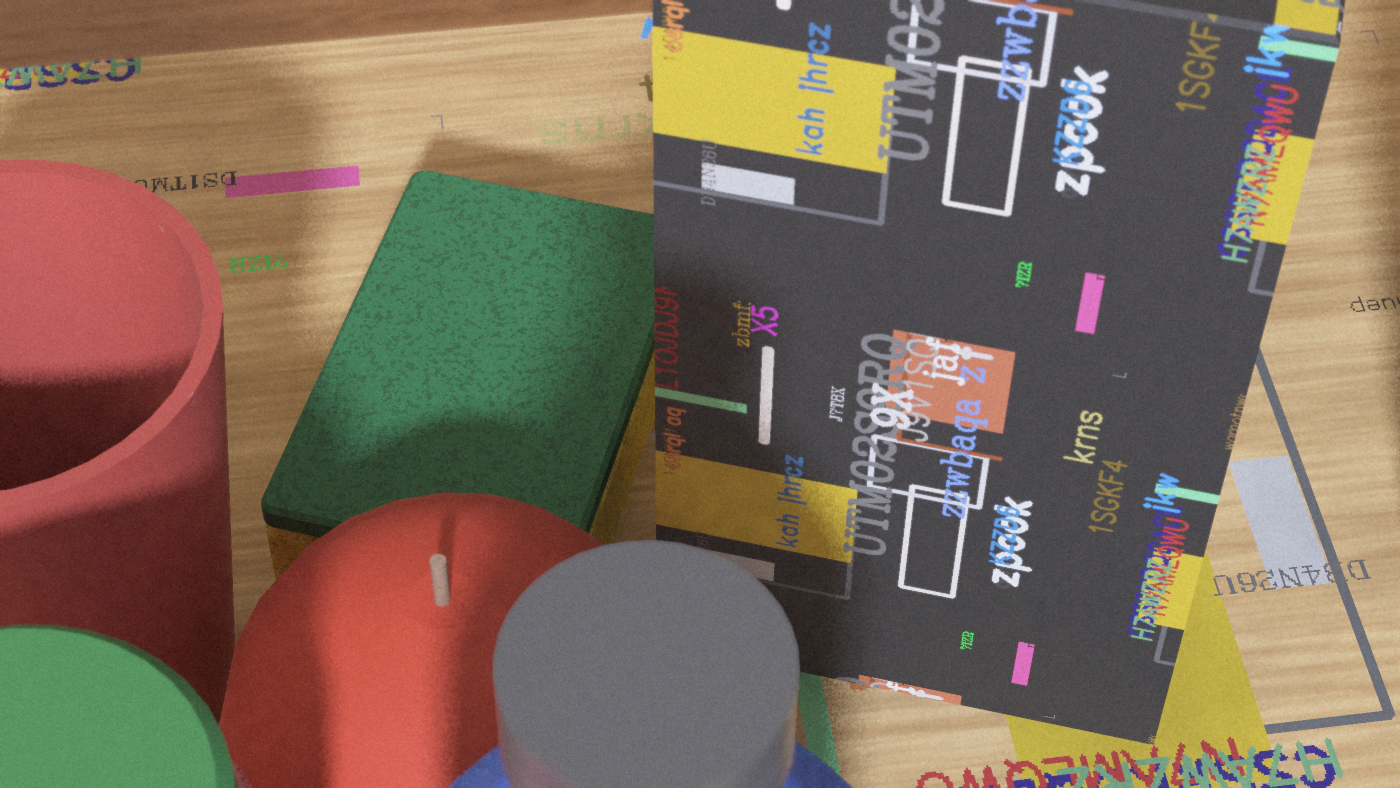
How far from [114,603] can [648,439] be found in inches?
5.32

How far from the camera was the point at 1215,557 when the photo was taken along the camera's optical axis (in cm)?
49.2

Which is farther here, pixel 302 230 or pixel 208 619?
pixel 302 230

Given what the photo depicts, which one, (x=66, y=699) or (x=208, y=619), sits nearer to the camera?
(x=66, y=699)

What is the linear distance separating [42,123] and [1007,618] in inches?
9.80

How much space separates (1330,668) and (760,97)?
179mm

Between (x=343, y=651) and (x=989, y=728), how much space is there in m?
0.130

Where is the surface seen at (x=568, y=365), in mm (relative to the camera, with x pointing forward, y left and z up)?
(485, 25, 5)

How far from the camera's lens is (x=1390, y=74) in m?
0.578

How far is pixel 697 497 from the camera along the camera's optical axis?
441 mm

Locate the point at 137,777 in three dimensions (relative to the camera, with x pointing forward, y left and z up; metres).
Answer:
(0.312, 0.068, -0.046)

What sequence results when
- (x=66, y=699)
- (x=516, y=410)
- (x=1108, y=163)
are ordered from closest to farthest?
(x=66, y=699) → (x=1108, y=163) → (x=516, y=410)

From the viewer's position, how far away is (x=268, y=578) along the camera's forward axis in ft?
1.598

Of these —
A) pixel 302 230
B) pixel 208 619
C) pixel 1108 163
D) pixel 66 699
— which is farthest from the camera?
pixel 302 230

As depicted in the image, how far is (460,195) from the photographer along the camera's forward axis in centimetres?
51.3

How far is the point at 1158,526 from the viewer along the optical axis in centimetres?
41.7

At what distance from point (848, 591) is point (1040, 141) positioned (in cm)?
11.6

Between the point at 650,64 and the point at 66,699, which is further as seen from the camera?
the point at 650,64

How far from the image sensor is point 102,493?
38.0 cm

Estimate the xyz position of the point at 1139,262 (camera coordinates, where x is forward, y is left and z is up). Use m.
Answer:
(0.374, -0.063, 0.019)

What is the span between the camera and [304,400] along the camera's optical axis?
51.5 cm

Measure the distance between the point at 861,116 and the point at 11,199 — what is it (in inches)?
5.68

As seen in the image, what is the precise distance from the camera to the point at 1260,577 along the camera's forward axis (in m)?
0.489
